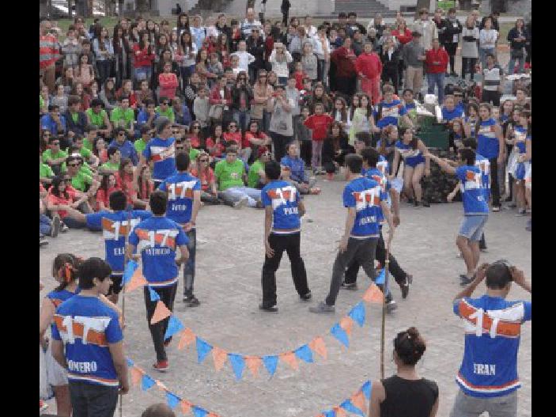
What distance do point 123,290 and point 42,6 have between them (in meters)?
30.6

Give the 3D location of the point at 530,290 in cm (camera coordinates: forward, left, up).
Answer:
(696, -171, -56)

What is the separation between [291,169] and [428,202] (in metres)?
2.30

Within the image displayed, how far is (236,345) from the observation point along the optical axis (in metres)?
10.5

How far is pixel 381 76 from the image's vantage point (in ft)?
75.0

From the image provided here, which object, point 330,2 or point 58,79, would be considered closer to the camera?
point 58,79

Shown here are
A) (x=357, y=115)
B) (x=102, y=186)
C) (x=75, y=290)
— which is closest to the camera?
(x=75, y=290)

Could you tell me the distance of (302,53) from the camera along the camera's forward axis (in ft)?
73.0

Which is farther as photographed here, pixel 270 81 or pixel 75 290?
pixel 270 81

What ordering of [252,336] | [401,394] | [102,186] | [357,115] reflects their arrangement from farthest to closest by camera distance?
1. [357,115]
2. [102,186]
3. [252,336]
4. [401,394]

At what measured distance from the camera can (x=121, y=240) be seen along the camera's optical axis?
1044 centimetres

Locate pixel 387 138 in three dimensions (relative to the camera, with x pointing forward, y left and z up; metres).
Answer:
(17.41, -1.87, 1.18)

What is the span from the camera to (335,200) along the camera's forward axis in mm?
16993

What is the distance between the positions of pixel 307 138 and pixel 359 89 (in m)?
3.65

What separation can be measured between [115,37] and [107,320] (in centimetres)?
1517

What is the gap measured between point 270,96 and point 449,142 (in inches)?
149

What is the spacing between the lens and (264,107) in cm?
1971

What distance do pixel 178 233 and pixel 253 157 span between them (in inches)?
343

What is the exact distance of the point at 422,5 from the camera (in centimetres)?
3908

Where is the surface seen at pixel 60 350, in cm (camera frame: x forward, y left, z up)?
(736, 156, -101)

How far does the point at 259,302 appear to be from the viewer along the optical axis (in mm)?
11823

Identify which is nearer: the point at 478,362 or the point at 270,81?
the point at 478,362

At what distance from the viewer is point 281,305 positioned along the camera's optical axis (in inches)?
464
